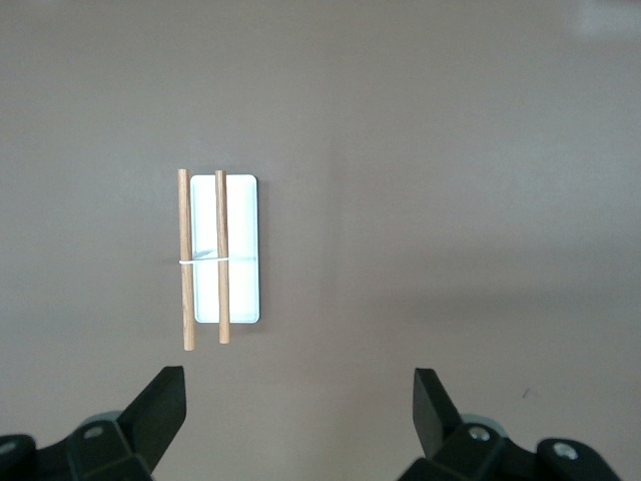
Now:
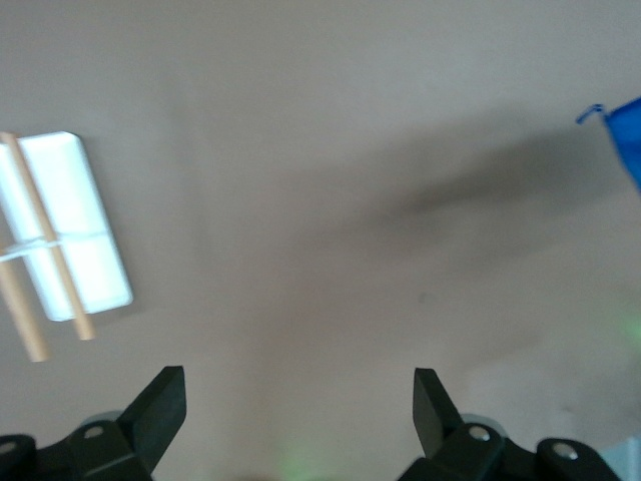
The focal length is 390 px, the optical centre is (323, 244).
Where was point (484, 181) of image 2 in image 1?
[616, 290]
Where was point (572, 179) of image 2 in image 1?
out of view
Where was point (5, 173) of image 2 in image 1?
[200, 198]
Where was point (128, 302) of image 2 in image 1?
[254, 321]
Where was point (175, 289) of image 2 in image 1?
[296, 320]
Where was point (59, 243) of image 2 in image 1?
[228, 259]
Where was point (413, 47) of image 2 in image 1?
[560, 150]
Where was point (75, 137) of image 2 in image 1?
[255, 179]
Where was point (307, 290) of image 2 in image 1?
[412, 353]
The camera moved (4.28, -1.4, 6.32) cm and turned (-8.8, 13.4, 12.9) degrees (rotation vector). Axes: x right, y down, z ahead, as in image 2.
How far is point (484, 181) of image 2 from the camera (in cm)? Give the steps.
Same point in image 1: (616, 290)
Lens distortion: small
Without the rotation = (616, 290) rotated by (8.8, -13.4, -12.9) degrees = (490, 179)
Parallax in x = 490 - 484 = 6 px, too small to triangulate
Depth ~ 66.7 cm
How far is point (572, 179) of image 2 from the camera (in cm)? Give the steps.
Same point in image 1: out of view, so can't triangulate
Depth ~ 71.2 cm
